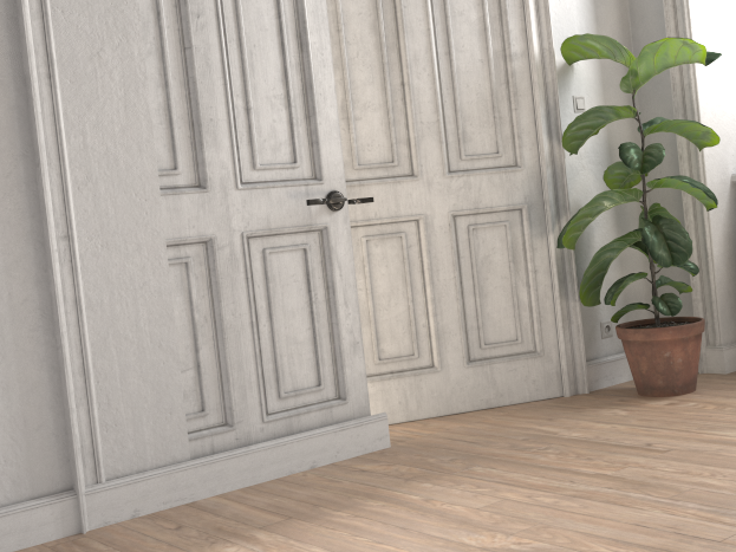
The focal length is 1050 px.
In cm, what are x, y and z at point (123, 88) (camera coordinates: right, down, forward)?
(-82, -63, 358)

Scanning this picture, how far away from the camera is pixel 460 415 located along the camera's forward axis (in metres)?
4.64

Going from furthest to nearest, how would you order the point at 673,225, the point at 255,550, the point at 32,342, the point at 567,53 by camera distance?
the point at 567,53, the point at 673,225, the point at 32,342, the point at 255,550

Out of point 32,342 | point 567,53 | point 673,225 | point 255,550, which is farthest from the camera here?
point 567,53

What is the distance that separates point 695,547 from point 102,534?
6.04ft

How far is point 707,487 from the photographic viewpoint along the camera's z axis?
305cm

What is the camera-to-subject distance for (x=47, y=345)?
11.2 ft

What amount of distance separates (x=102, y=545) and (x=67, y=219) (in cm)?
103

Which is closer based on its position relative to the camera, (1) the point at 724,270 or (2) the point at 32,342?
(2) the point at 32,342

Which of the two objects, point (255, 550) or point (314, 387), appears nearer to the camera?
point (255, 550)

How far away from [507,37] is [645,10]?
83 centimetres

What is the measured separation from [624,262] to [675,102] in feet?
2.65

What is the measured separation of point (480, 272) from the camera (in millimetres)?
4703

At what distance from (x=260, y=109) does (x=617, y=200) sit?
165 centimetres

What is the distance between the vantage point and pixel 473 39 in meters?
4.67

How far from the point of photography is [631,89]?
455 cm

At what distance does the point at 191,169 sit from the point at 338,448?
46.4 inches

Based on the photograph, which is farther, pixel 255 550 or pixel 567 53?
pixel 567 53

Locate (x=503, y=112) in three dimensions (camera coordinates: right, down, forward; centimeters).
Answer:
(62, -74, 471)

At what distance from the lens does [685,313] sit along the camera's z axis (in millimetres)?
5039

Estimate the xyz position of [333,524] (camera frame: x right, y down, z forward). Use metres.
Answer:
(-0.10, 0.74, 3.16)

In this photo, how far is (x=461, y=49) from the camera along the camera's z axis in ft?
15.3

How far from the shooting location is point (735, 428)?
12.3 ft
